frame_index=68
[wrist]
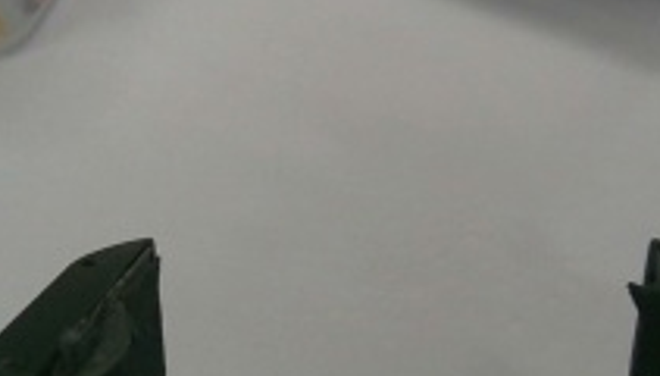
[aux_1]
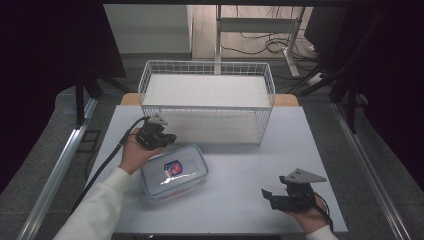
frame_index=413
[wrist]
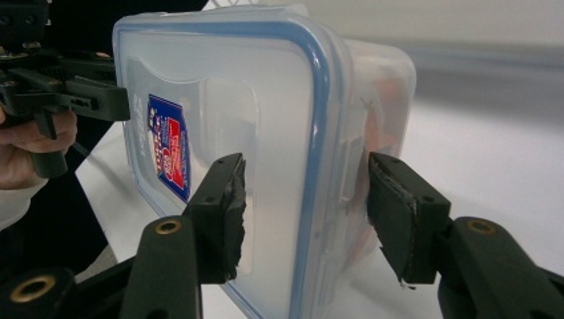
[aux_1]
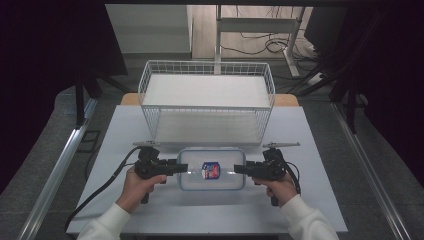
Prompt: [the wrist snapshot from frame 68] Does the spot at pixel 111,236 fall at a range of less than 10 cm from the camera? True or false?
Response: False

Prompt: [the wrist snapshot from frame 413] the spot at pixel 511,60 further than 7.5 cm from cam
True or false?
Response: True

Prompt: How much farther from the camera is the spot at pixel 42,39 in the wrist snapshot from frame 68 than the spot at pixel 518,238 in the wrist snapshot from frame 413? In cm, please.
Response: 12.0 cm

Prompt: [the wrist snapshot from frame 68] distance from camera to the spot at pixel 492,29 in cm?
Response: 24.2 cm

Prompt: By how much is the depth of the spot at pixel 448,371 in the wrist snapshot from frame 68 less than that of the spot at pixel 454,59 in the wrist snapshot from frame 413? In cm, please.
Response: 2.8 cm

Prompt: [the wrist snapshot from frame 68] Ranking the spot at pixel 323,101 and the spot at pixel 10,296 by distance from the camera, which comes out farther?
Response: The spot at pixel 323,101

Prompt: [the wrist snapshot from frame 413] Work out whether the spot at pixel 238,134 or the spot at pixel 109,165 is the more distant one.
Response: The spot at pixel 109,165

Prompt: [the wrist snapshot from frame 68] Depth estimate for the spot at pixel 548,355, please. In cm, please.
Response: 17.4 cm

